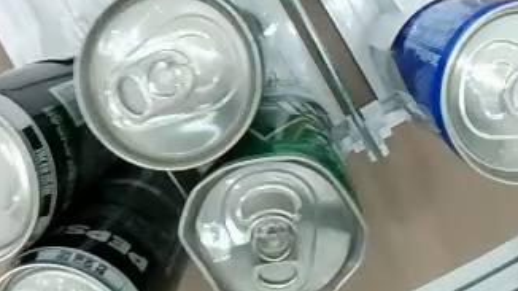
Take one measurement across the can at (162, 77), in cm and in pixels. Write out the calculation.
Real span ≈ 5.1 cm
Edge pixels: (77, 87), (262, 66)
Span in pixels = sqrt((262 - 77)^2 + (87 - 66)^2) = 186 px
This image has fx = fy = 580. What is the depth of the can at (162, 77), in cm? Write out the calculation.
Distance from the camera = focal length * real span / span in pixels = 580 * 5.1 / 186 = 15.9 cm
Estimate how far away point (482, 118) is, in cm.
14.8
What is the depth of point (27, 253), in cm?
16.9
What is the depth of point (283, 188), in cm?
15.7
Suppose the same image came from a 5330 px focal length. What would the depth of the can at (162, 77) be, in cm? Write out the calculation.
Distance from the camera = focal length * real span / span in pixels = 5330 * 5.1 / 186 = 146.1 cm
